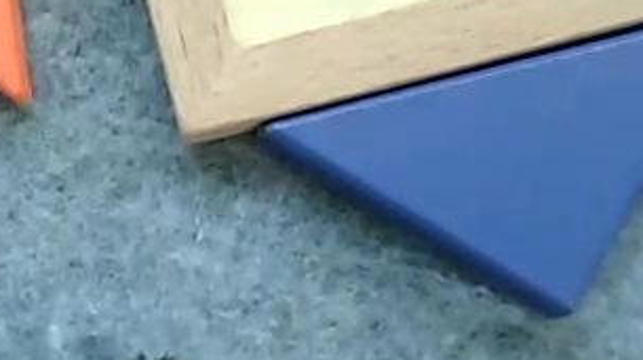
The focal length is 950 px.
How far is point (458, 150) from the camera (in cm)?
12.4
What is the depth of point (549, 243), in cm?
12.2
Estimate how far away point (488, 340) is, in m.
0.131
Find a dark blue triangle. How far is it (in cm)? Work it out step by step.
Location: (521, 163)
Opposite edges: (501, 66), (563, 313)
Size in pixels = sqrt((563 - 501)^2 + (313 - 66)^2) = 255 px
Real size ≈ 3.3 cm
Depth = focal length * real size / size in pixels = 950 * 3.3 / 255 = 12.3 cm
